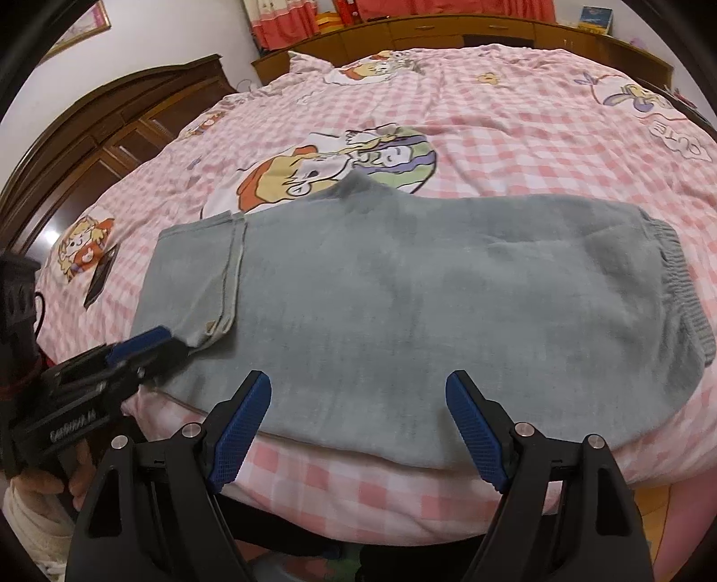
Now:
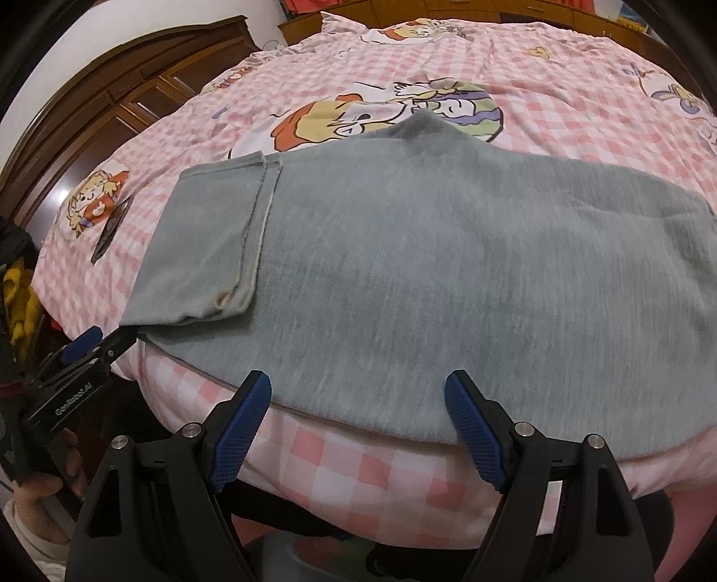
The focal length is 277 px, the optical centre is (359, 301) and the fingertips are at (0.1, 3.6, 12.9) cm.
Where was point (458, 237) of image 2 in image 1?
[374, 289]
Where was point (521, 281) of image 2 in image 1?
[421, 321]
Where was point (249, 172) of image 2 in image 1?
[222, 228]
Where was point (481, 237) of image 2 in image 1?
[392, 287]
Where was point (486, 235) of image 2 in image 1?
[396, 284]
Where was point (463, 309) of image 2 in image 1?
[374, 347]
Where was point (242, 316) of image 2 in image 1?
[224, 343]
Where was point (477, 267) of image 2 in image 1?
[386, 312]
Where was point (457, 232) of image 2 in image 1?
[373, 285]
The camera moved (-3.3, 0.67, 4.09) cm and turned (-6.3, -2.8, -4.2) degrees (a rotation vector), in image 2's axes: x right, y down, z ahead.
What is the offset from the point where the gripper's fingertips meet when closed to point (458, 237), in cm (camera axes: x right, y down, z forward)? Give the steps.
Same point in image 1: (374, 289)
Lens distortion: too large to triangulate
Depth ≈ 13.5 cm
Right of the camera ≈ 5.2 cm
Down from the camera ≈ -3.3 cm
From the fingertips = (right, down, depth) − fingertips = (5.2, -3.3, 13.5) − (0.1, 3.6, 12.9) = (5.1, -6.9, 0.6) cm
Between the fingers? no
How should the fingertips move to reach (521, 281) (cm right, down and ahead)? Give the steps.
Same point in image 1: (421, 321)
Lens distortion: too large to triangulate
Depth ≈ 11.5 cm
Right of the camera ≈ 7.7 cm
Down from the camera ≈ -0.9 cm
From the fingertips = (right, down, depth) − fingertips = (7.7, -0.9, 11.5) − (0.1, 3.6, 12.9) = (7.6, -4.5, -1.4) cm
Between the fingers? no
